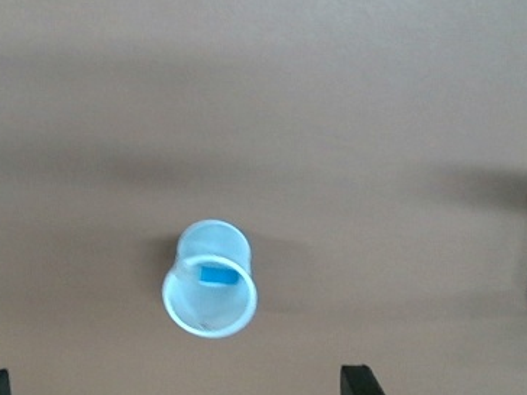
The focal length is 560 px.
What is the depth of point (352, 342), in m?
0.670
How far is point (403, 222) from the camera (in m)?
0.625
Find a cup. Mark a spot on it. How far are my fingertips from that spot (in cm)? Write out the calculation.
Where the fingertips would meet: pixel (176, 376), depth ≈ 16.4 cm
Cup: pixel (207, 292), depth ≈ 63.5 cm
Forward = object depth - fingertip depth = 63.5 - 16.4 = 47.1 cm
Right of the fingertips ≈ 0.4 cm
Down from the fingertips ≈ 7.6 cm
Straight-line distance = √(forward² + right² + down²) = √(47.1² + 0.4² + 7.6²) = 47.7 cm
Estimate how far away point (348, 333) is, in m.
0.667
